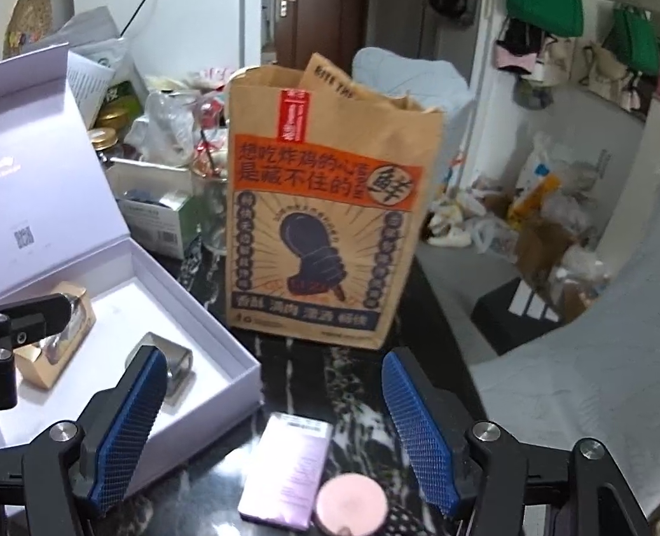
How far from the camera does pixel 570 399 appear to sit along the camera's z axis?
0.624 m

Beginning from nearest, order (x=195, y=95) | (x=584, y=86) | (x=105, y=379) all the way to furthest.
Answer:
1. (x=105, y=379)
2. (x=195, y=95)
3. (x=584, y=86)

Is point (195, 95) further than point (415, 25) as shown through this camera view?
No

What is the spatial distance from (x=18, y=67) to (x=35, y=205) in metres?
0.163

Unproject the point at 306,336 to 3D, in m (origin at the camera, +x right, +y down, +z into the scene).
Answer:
(-0.022, 0.066, 0.375)

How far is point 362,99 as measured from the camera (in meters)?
0.262

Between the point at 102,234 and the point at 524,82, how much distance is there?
2014 millimetres

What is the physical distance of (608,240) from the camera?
1375 millimetres

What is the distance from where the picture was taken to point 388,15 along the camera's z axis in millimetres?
2929

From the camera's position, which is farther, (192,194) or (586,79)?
(586,79)

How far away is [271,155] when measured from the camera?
0.270 metres

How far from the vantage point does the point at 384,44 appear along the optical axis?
3.115m

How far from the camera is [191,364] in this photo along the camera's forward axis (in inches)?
12.47

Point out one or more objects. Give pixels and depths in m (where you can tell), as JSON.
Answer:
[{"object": "pink round compact", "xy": [350, 507], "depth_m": 0.239}, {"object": "lilac card box", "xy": [287, 472], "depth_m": 0.260}, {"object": "case", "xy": [58, 348], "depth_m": 0.288}, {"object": "cube", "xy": [169, 373]}]

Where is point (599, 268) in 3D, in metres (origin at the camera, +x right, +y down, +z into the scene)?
(1.087, 0.016, 1.296)

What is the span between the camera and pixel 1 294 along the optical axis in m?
0.284

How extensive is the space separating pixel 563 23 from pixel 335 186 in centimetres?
179.5

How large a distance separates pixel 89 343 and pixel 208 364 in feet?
0.413
